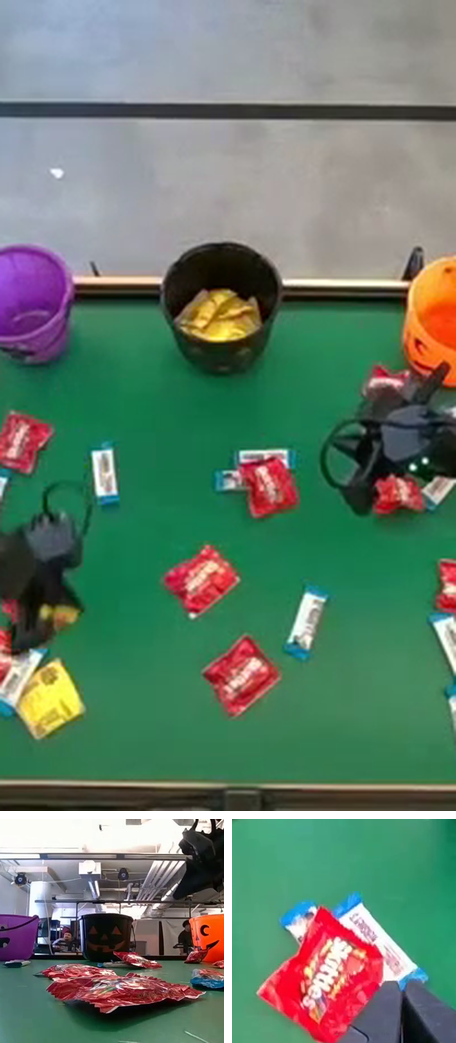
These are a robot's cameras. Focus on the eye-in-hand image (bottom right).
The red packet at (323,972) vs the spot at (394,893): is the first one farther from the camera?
No
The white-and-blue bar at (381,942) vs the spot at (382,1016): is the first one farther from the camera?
Yes
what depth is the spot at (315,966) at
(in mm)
Depth: 257 millimetres.
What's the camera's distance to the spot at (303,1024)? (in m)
It's 0.256 metres away.
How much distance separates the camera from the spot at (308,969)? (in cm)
Looks like 25.8 centimetres.
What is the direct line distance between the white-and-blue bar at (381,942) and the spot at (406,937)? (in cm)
I get 2.2 centimetres.
